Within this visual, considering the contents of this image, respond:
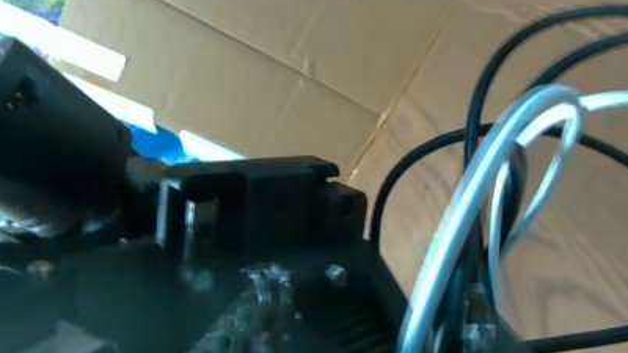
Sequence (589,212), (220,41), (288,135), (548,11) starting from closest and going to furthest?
(589,212), (548,11), (220,41), (288,135)

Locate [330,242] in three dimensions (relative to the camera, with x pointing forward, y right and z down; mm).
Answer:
(176, 6, 22)

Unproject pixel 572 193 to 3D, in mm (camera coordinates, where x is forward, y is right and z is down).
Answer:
(441, 230, 16)

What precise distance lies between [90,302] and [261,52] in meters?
0.824

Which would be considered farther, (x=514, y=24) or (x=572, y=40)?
(x=514, y=24)

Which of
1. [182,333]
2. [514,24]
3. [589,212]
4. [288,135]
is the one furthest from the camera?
[288,135]

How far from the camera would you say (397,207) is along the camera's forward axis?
76.6cm

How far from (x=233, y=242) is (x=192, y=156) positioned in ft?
2.813

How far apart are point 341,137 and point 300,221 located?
0.826m

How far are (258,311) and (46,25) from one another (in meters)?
0.966

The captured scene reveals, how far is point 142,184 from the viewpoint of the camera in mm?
205

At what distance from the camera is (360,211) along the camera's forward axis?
0.182 m

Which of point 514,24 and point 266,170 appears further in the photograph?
point 514,24

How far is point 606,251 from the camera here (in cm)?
38.4

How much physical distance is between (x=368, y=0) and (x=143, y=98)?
446 millimetres

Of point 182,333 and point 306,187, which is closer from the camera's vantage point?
point 182,333

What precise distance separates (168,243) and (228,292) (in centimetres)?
2.9

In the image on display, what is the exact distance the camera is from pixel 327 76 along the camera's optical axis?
94.3cm

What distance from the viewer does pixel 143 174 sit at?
208mm

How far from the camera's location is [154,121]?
964mm

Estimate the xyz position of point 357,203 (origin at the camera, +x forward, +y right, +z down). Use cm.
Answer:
(18.1, 1.6, 0.9)

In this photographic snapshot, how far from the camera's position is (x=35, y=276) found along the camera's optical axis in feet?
0.444

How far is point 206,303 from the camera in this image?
0.144 m
